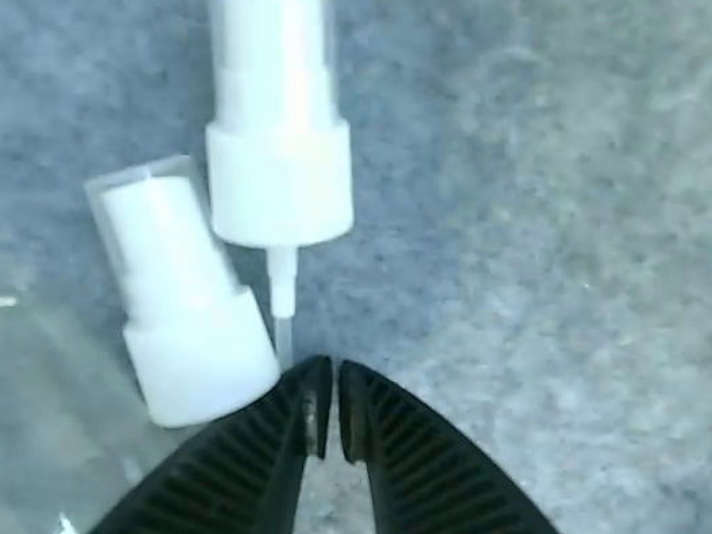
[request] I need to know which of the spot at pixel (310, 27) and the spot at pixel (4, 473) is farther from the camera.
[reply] The spot at pixel (4, 473).
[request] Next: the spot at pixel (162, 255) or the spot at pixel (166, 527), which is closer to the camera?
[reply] The spot at pixel (166, 527).
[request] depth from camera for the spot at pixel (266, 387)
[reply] 11.4 cm.
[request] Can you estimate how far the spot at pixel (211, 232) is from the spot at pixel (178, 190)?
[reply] 0.9 cm.
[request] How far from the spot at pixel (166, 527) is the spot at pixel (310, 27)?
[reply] 7.4 cm.
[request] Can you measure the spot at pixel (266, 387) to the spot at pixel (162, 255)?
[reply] 3.1 cm.
